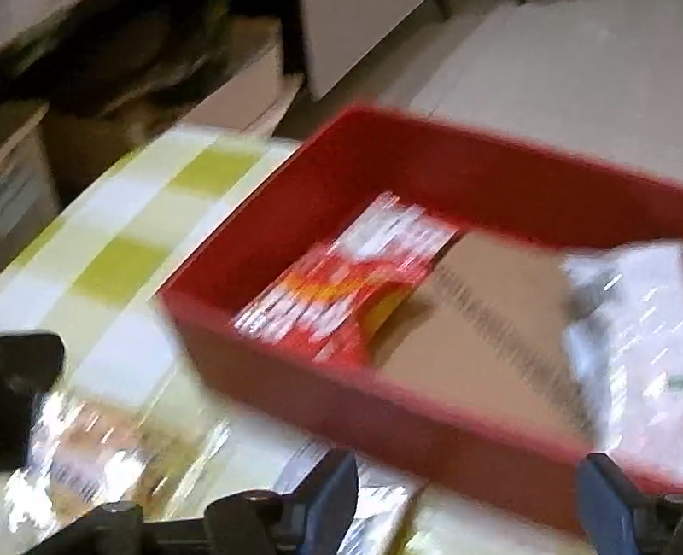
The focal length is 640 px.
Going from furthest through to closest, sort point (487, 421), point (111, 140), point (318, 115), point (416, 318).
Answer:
point (318, 115), point (111, 140), point (416, 318), point (487, 421)

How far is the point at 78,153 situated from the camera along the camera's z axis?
0.648 metres

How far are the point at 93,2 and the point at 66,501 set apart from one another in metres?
0.392

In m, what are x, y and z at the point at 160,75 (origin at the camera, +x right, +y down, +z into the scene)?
(-0.217, -0.232, 0.695)

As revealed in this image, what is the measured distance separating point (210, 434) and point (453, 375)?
12.7cm

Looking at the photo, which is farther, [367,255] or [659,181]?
[367,255]

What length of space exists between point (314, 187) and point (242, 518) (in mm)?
293

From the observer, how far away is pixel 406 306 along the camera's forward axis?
0.351 m

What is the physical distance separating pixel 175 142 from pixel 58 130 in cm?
23.0

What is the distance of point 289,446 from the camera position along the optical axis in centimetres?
29.9

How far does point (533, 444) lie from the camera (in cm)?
20.9

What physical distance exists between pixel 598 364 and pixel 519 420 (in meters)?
0.047

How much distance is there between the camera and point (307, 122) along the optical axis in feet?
3.304

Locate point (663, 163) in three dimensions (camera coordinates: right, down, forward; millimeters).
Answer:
(480, -181, 867)

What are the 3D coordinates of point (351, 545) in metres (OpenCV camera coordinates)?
(0.001, 0.108, 0.245)

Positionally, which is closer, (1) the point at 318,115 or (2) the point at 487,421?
(2) the point at 487,421

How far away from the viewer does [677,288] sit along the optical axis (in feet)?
0.943

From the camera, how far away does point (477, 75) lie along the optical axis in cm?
108.5

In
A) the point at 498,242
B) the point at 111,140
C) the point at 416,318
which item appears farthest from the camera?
the point at 111,140

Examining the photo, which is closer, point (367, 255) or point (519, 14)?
point (367, 255)

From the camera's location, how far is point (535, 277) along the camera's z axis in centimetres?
35.7

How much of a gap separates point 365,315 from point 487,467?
103 millimetres

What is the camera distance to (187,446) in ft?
1.003
